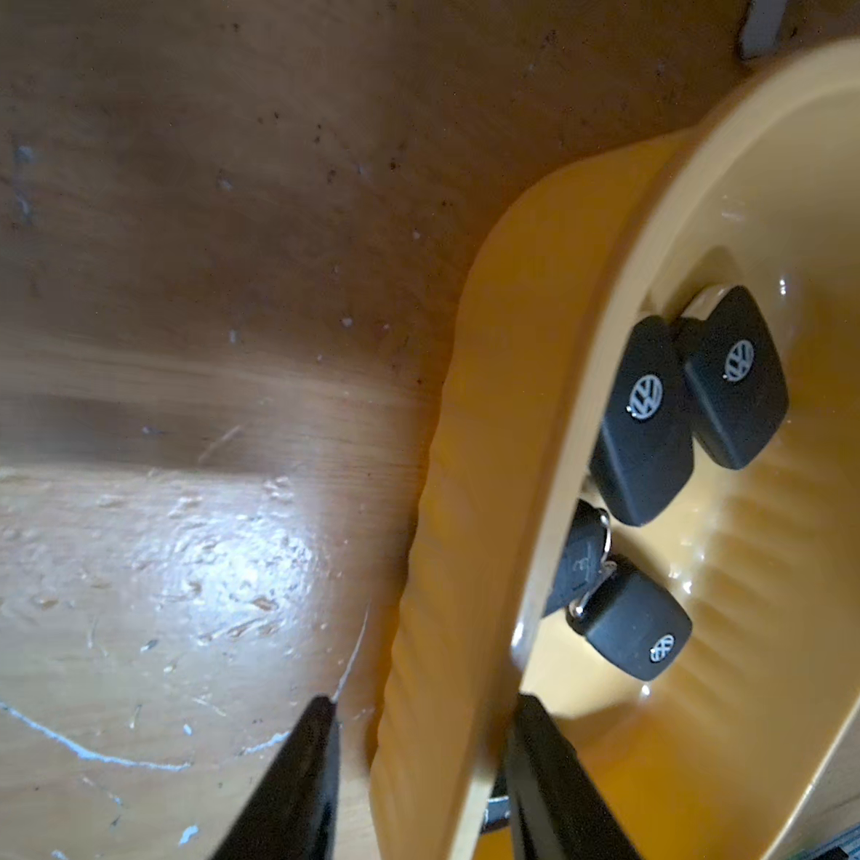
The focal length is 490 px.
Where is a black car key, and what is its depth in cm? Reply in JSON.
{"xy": [723, 340], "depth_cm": 15.1}
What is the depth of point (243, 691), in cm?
14.5
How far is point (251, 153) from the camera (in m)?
0.10
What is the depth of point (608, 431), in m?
0.14
